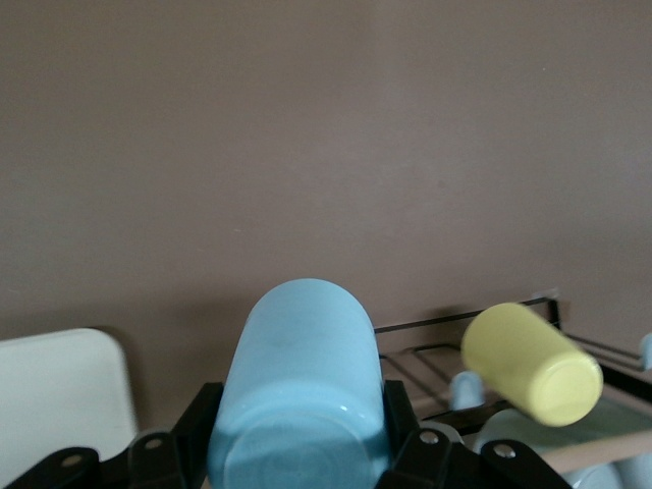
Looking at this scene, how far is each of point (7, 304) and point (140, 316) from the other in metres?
0.117

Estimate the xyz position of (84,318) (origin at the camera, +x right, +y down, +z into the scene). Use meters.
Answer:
(-0.233, 0.066, 0.373)

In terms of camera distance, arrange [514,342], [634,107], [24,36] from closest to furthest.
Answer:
[514,342]
[24,36]
[634,107]

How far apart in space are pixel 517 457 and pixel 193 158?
0.364 m

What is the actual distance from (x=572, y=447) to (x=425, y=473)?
25.4cm

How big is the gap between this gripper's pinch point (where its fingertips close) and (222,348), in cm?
25.2

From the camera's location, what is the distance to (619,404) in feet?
1.076

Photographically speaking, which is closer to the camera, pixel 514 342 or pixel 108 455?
pixel 514 342

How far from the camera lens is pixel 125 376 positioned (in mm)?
380

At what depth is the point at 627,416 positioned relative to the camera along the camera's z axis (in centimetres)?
31.1

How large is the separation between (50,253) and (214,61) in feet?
0.785

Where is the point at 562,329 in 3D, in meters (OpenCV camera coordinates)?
(0.269, 0.093, 0.451)

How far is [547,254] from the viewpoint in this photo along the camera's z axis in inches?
17.50

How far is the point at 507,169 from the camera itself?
43.3 centimetres

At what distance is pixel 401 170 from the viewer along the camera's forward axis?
41.5 centimetres

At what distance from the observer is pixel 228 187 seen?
389 mm

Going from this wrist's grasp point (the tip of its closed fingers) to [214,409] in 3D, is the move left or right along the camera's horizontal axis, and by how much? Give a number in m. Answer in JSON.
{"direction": "left", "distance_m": 0.033}

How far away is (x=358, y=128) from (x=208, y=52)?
164 mm

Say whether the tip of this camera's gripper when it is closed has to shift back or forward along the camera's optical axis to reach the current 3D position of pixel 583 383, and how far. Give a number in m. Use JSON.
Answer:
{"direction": "forward", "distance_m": 0.111}

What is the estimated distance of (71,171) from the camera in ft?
1.203

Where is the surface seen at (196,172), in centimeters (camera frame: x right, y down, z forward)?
(-13.0, -7.4, 38.4)

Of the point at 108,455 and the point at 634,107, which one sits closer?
the point at 108,455

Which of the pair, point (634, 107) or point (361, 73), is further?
point (634, 107)

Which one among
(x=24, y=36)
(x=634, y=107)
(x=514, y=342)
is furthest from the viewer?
(x=634, y=107)

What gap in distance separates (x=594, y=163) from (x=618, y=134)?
0.045m

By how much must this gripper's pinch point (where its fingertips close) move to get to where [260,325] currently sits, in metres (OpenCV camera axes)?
(-0.018, -0.030, 0.001)

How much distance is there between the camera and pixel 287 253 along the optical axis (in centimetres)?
40.0
